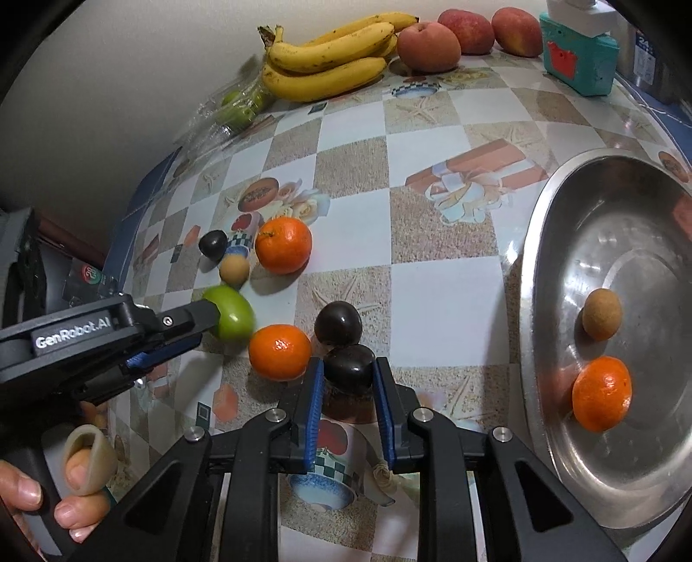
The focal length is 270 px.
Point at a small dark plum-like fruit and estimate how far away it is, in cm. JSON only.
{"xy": [337, 324], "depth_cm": 13.8}
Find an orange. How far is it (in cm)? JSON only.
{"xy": [280, 350], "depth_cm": 13.9}
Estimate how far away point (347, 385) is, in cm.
12.0
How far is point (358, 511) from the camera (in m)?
0.119
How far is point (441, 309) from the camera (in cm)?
14.0
